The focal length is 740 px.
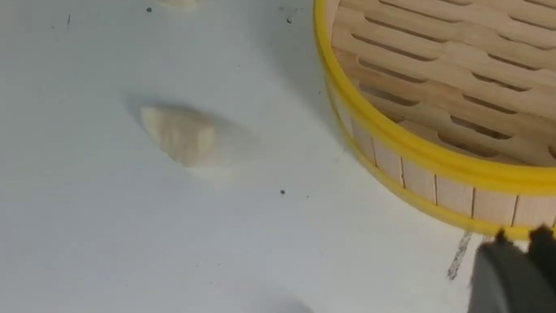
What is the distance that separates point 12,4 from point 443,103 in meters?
0.334

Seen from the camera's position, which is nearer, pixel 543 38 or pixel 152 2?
pixel 543 38

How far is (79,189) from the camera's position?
0.449 m

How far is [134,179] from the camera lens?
1.457 ft

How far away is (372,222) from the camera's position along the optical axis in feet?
1.316

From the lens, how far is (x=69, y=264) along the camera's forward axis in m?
0.426

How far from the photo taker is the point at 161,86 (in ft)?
1.551

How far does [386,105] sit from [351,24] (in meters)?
0.060

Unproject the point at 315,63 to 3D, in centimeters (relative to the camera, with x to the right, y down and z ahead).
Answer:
(2.3, -5.7, 45.7)

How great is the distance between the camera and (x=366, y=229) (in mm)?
400

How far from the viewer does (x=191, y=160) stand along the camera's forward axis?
1.437 ft

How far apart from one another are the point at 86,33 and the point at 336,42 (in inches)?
7.56

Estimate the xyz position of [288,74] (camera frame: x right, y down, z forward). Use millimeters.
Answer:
(6, -51, 458)

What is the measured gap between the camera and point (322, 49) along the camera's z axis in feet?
1.250

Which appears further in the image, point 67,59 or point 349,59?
point 67,59

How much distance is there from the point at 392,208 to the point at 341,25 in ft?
0.354

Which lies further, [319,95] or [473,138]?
[319,95]

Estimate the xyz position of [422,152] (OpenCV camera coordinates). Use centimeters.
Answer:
(6.6, -0.2, 34.6)

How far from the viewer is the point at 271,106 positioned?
44.9 cm

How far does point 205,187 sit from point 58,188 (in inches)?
3.77

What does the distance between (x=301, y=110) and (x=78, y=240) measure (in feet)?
0.502

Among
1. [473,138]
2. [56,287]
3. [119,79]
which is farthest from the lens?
[119,79]

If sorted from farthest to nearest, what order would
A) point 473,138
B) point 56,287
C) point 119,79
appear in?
point 119,79 > point 56,287 > point 473,138
